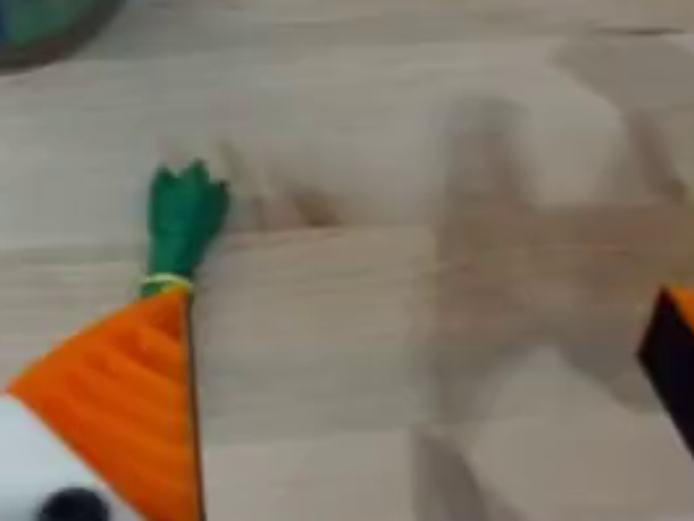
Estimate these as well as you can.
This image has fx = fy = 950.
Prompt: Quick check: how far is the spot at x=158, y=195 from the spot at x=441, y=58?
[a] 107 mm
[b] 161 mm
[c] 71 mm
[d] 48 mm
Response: [b]

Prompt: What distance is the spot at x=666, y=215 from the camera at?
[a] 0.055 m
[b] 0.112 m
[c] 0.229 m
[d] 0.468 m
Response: [d]

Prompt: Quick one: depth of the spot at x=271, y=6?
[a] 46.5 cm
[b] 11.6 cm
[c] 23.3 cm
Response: [a]

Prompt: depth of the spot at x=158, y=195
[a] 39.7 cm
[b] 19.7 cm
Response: [a]

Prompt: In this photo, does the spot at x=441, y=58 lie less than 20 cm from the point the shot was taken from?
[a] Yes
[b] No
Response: [b]

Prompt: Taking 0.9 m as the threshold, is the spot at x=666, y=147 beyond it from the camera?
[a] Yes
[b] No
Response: [b]

